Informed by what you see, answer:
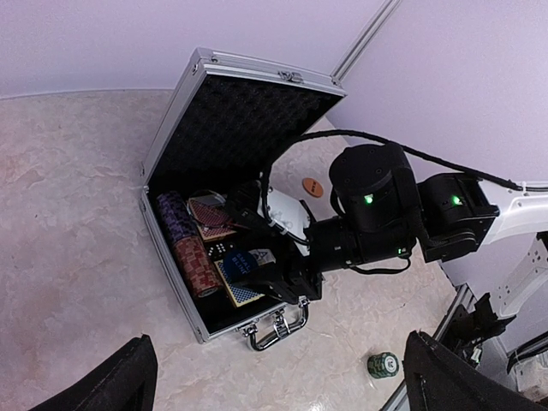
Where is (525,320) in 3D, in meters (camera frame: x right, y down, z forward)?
(0.689, 0.315, 0.589)

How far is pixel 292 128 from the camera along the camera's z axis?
0.397 meters

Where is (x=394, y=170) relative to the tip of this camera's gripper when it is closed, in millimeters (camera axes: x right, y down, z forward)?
(94, -79, 135)

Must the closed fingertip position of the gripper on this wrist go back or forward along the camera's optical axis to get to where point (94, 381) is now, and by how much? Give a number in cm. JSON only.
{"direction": "back", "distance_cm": 3.3}

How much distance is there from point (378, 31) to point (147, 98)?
0.682 m

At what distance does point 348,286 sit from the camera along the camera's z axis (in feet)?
1.619

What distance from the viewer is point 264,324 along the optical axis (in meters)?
0.370

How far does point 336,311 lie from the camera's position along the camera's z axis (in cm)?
44.8

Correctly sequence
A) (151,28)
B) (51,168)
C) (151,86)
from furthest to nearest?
(151,86) → (151,28) → (51,168)

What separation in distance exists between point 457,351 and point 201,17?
85.1 centimetres

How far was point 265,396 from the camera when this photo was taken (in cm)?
31.3

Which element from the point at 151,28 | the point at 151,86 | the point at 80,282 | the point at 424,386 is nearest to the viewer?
the point at 424,386

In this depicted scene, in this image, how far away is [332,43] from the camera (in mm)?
762

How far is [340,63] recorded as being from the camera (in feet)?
2.822

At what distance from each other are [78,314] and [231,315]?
176 millimetres

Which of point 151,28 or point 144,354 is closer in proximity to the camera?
point 144,354

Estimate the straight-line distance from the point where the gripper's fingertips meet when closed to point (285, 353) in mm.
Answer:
304

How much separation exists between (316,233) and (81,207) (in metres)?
0.296

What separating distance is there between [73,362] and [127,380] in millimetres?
249

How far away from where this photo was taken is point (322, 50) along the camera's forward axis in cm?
76.3

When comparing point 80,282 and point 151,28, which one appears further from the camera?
point 151,28

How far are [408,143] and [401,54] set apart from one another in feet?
0.860

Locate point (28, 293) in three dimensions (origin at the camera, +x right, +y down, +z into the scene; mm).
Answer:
(-268, 95, 243)

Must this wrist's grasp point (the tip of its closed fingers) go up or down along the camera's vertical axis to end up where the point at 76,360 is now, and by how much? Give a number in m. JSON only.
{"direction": "down", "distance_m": 0.107}

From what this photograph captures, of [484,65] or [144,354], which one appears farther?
[484,65]

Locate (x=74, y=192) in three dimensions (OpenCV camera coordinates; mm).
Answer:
(-269, -18, 344)

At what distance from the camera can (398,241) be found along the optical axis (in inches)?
11.06
